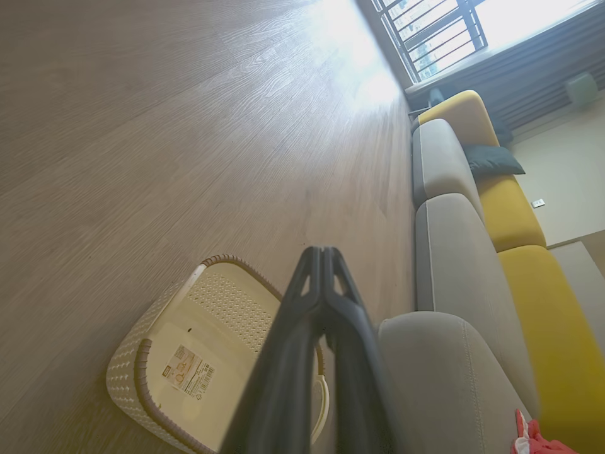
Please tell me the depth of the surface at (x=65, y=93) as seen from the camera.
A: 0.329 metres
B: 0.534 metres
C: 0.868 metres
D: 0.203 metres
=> B
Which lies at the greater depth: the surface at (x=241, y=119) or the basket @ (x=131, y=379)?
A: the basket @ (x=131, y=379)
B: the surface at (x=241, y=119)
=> B
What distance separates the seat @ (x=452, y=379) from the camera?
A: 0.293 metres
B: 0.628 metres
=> B
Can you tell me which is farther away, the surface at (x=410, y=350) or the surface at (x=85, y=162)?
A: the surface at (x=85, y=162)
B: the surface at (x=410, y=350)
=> B
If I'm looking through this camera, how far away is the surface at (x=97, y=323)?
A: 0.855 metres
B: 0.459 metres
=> B
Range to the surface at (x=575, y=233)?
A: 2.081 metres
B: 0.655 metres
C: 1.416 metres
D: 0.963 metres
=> A
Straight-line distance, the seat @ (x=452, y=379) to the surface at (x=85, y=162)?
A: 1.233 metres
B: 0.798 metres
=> B
